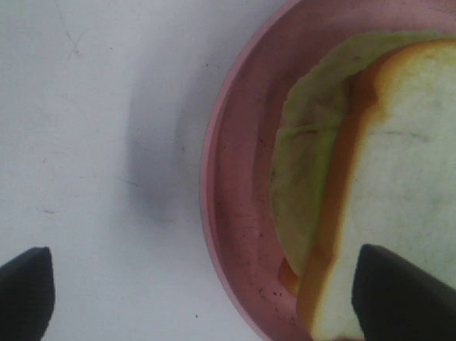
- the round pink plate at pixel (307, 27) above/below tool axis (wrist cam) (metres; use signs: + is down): -0.070
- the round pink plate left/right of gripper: right
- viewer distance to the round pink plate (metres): 0.189
